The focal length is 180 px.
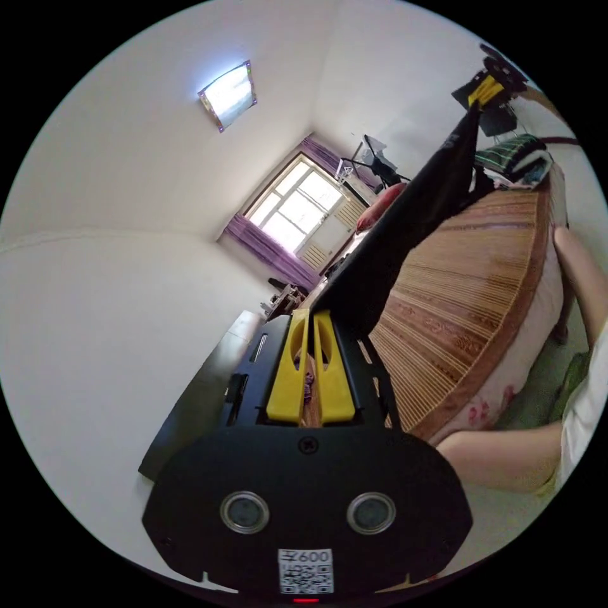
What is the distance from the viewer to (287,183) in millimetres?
5333

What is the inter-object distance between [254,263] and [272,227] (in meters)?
1.417

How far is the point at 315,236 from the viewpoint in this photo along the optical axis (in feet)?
18.515

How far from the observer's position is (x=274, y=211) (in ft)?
18.319

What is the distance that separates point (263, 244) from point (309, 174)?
303.8 cm

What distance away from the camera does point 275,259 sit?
18.174 feet

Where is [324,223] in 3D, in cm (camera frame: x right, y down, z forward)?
(54.5, -288.5, 554.3)

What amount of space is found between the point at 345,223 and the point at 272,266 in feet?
9.375

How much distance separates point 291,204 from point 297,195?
396 mm

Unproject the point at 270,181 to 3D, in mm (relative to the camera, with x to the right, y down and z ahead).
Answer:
(-1296, -4375, 5067)

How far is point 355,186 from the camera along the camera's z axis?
13.283ft

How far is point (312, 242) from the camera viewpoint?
5687 millimetres

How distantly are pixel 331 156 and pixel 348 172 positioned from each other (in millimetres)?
1628

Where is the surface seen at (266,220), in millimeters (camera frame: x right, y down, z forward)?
(-1460, -3112, 5659)

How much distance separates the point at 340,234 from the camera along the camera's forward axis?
5555mm

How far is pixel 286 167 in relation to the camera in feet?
16.172

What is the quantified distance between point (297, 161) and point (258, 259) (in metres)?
3.833

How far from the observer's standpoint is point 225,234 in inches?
215.31
